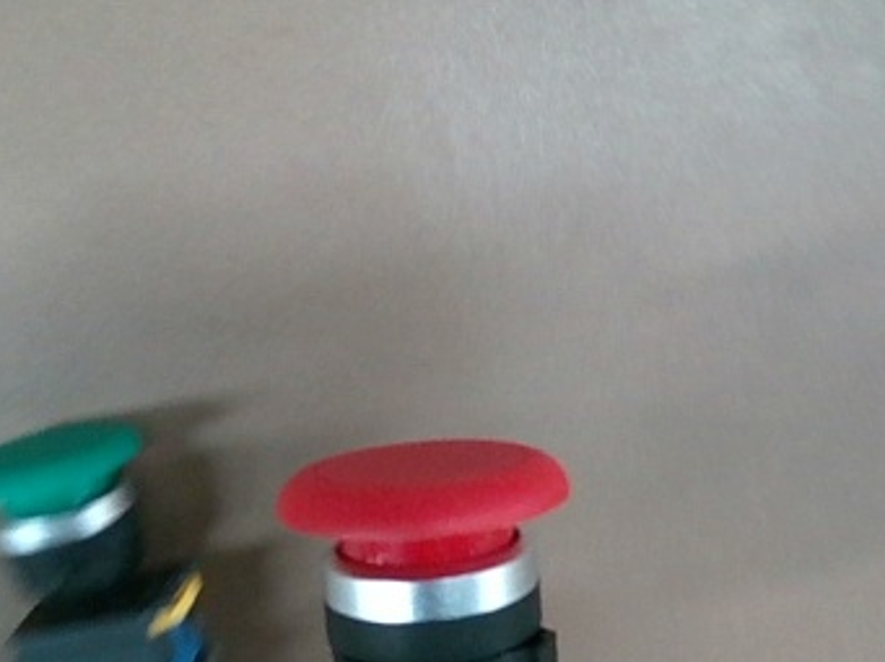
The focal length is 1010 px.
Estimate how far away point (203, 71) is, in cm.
21.7
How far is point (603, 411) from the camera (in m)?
0.24
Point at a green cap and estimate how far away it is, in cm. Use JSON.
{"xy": [58, 468], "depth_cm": 20.8}
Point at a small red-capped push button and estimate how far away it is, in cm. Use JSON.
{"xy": [421, 507], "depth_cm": 12.8}
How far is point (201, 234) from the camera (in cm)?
22.5
